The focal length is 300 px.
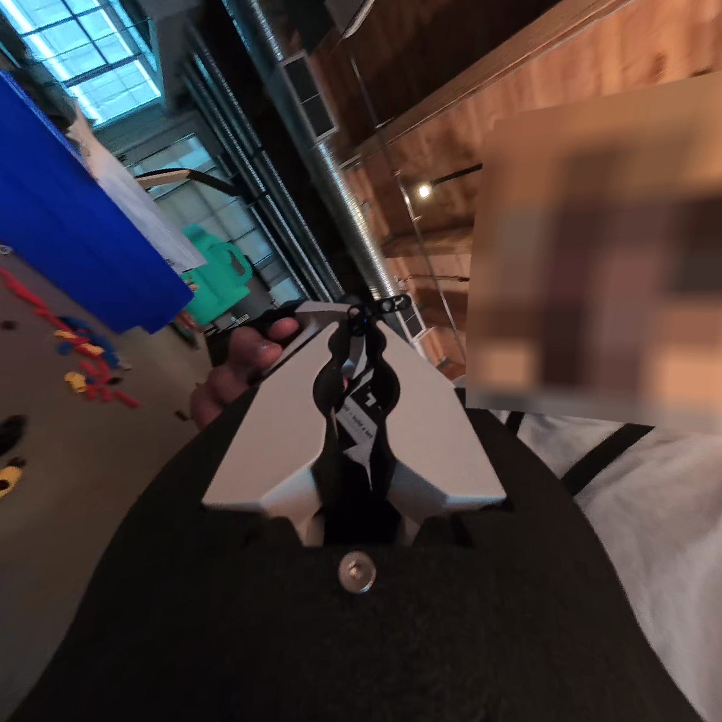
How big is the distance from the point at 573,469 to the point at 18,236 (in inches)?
21.30

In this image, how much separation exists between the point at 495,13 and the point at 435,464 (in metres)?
3.246

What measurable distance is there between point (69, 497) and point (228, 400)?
89 millimetres

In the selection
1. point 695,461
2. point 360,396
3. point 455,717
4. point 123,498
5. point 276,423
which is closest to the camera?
point 455,717

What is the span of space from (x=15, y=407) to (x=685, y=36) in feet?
9.476

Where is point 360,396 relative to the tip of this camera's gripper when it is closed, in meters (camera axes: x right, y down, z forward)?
(-0.002, 0.115, 0.702)

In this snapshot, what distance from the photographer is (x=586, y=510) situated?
0.226m

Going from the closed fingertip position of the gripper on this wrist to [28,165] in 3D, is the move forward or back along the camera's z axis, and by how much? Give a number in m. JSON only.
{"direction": "forward", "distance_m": 0.117}

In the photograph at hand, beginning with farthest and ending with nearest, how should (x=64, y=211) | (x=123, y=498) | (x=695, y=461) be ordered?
(x=64, y=211) → (x=695, y=461) → (x=123, y=498)

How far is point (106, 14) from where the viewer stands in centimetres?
454.9

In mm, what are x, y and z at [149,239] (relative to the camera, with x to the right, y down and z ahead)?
(-262, -150, 375)

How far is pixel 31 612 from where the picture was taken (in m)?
0.108

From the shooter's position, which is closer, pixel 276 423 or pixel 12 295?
pixel 276 423

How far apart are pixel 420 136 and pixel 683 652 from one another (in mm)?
3917

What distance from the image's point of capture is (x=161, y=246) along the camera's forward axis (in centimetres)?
38.6

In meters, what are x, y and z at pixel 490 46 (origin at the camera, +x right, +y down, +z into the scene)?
(0.939, -2.285, 2.203)

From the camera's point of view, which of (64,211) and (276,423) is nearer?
(276,423)

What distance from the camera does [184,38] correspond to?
4.379m

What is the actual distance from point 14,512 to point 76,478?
42mm

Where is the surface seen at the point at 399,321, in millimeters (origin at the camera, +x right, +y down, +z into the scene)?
(540, -551, 4247)

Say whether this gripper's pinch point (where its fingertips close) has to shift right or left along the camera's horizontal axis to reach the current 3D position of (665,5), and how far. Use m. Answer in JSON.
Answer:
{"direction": "right", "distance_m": 1.556}

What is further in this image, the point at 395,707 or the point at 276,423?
the point at 276,423

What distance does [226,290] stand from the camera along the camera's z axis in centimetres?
127.1

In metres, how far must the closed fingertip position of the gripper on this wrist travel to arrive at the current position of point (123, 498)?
0.178

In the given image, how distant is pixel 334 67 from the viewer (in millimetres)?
3392

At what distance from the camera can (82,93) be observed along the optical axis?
4627 mm

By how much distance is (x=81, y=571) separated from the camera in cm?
13.2
